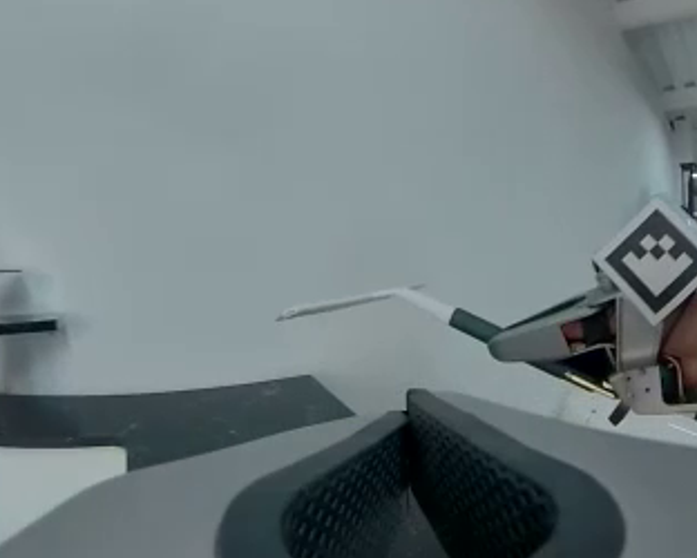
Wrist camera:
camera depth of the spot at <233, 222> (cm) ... 51.1
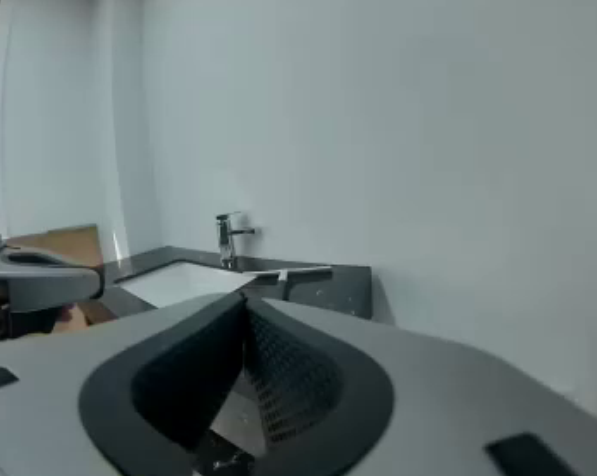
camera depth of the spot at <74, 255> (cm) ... 115.1
